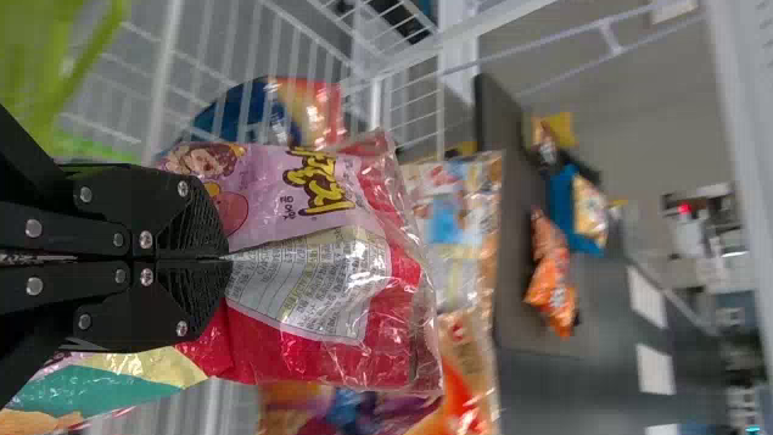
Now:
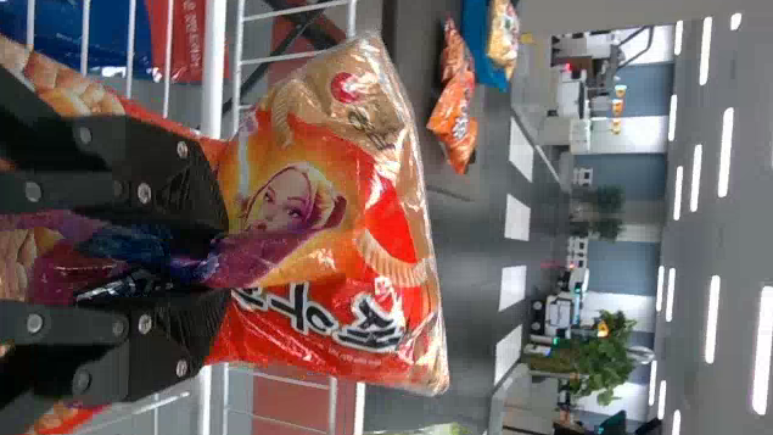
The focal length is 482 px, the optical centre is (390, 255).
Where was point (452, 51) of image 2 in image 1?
[541, 236]
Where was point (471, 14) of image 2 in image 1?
[557, 200]
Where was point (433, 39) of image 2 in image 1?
[524, 228]
